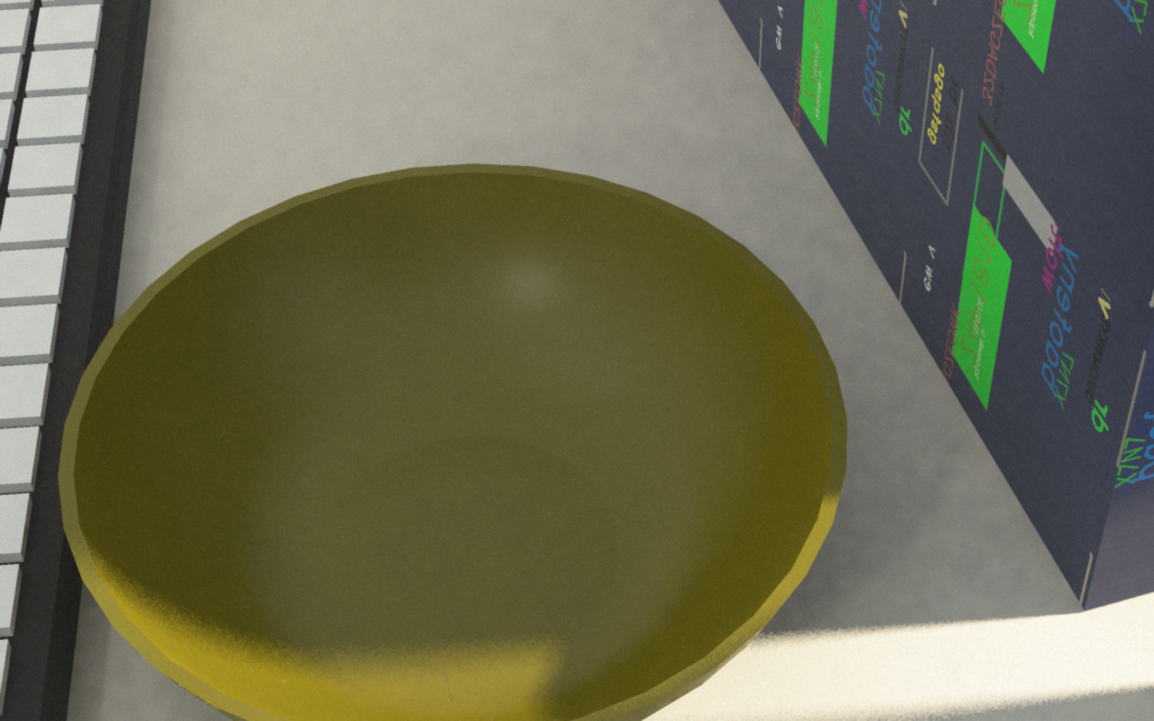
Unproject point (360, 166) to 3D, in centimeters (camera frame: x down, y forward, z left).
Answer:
(-5.0, 54.0, 5.6)

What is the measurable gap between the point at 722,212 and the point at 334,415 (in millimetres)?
116

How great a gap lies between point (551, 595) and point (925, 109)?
0.433 ft

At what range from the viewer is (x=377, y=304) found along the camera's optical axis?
476 mm

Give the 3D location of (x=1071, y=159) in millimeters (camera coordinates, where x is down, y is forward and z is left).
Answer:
(-37, 392, -92)

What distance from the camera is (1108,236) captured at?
38.4cm

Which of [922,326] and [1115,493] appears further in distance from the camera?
[922,326]

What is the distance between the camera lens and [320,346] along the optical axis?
1.547 feet

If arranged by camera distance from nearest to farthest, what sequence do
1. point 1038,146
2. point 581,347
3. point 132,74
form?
point 1038,146, point 581,347, point 132,74

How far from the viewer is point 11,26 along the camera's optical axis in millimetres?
557

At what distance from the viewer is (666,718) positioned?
42.1 cm

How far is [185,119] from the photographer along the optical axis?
55.5cm

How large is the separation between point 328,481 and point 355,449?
1.1 cm

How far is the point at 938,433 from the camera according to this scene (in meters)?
0.472

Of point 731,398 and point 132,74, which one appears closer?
point 731,398

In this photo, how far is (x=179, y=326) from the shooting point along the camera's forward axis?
0.452m

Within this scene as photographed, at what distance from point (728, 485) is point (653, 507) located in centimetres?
1.9

